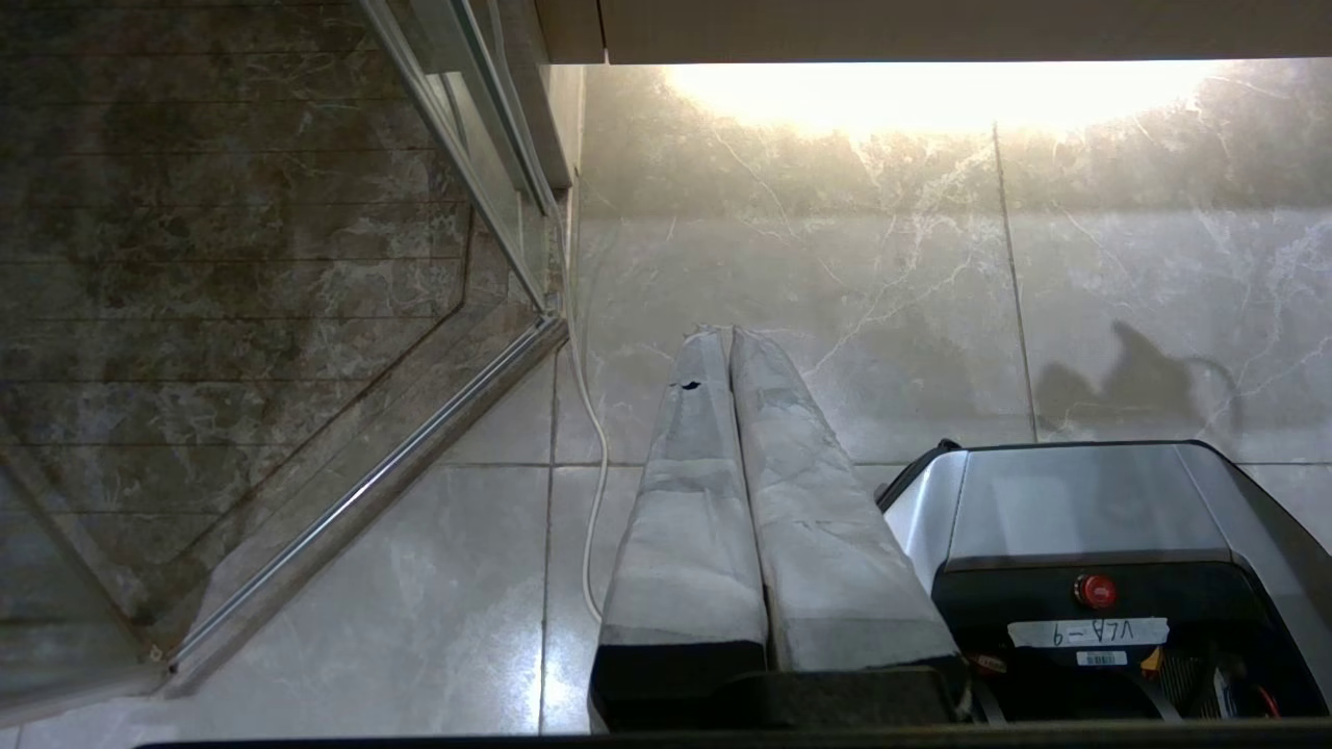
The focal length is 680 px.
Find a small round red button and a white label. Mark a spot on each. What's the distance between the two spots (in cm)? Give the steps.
Small round red button: at (1094, 589), depth ≈ 54.0 cm
White label: at (1070, 633), depth ≈ 54.4 cm
Offset in the image plane ≈ 4.0 cm
Depth offset = 54.4 - 54.0 = 0.4 cm
Distance = √(offset in the image plane² + depth offset²) = √(4.0² + 0.4²) = 4.0 cm
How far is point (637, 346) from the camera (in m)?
0.850
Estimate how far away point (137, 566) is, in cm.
77.7
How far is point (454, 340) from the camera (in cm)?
83.4
